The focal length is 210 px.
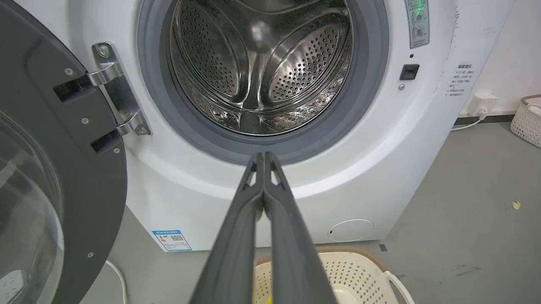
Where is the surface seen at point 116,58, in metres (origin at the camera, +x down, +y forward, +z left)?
(-0.116, 0.265, 0.197)

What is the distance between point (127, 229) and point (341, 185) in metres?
0.66

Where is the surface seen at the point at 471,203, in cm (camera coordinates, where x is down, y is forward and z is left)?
(18.8, 64.3, -67.6)

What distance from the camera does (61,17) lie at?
0.22 meters

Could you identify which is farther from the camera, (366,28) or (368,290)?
(368,290)

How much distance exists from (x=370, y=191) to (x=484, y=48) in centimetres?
28.4

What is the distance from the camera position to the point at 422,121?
315 mm

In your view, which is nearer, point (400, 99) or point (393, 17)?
point (393, 17)

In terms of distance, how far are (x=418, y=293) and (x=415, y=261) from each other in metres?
0.08

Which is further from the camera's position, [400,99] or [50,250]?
[400,99]

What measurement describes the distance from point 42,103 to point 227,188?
11.78 inches

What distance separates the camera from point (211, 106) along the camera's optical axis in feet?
1.33

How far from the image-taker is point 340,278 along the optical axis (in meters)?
0.47

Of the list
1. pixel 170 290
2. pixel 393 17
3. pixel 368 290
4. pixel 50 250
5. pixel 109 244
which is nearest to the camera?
pixel 50 250

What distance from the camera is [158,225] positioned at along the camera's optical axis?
47.5cm

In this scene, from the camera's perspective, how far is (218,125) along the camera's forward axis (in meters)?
0.43

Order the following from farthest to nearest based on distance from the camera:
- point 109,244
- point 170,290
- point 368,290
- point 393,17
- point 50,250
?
point 170,290 → point 368,290 → point 109,244 → point 393,17 → point 50,250

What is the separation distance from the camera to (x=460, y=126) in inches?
36.57

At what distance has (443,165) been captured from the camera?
0.77 metres

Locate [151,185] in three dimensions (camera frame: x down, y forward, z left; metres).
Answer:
(0.074, 0.390, 0.218)

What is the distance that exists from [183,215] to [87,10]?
1.264 feet

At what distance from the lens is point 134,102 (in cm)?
30.3

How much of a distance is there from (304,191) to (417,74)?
0.28m
